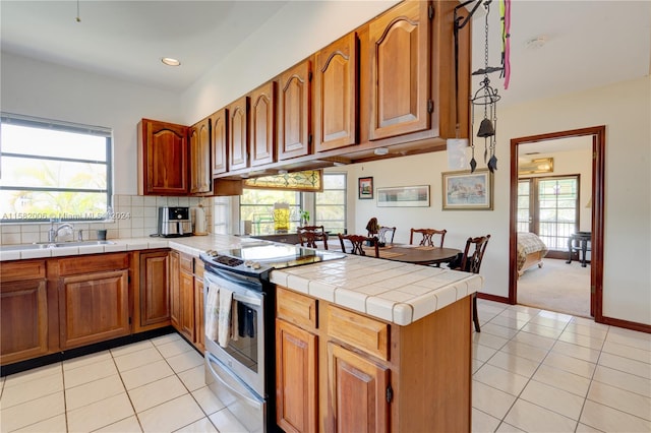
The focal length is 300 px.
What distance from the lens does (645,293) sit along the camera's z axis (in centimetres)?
298

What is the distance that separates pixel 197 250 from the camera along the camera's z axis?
2301 millimetres

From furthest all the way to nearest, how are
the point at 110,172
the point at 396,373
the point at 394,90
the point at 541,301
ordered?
the point at 541,301 > the point at 110,172 > the point at 394,90 > the point at 396,373

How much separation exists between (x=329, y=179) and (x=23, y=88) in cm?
428

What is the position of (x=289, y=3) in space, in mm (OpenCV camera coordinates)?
(-263, -1553, 2150)

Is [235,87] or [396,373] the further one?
[235,87]

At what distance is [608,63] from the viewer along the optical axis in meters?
2.70

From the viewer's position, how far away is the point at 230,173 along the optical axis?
9.20 feet

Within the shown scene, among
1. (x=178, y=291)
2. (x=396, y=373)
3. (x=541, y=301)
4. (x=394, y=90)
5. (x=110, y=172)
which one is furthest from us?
(x=541, y=301)

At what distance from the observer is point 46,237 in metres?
2.82

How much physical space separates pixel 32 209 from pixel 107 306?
1258 millimetres

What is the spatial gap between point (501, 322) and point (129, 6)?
4401 mm

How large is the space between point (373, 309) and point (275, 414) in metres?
0.95

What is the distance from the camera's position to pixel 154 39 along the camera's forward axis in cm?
252

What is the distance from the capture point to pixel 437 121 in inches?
52.1

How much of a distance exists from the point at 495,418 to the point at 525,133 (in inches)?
132

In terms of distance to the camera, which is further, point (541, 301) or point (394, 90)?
point (541, 301)

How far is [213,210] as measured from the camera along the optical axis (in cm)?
373

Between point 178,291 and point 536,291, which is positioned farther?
point 536,291

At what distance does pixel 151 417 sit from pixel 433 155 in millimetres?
4557

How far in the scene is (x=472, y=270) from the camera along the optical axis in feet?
9.60

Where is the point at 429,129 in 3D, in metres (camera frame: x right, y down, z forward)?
(0.48, -0.40, 1.36)

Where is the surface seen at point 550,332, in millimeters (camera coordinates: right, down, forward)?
(2258, 1167, 2957)
